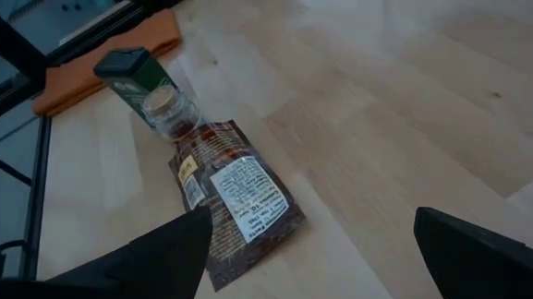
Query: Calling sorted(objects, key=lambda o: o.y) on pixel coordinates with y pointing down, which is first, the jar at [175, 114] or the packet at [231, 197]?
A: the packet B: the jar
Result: B: the jar
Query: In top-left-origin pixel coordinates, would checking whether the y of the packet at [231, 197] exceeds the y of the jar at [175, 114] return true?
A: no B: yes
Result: B: yes
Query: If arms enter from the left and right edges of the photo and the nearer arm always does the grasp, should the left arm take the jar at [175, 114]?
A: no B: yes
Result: B: yes
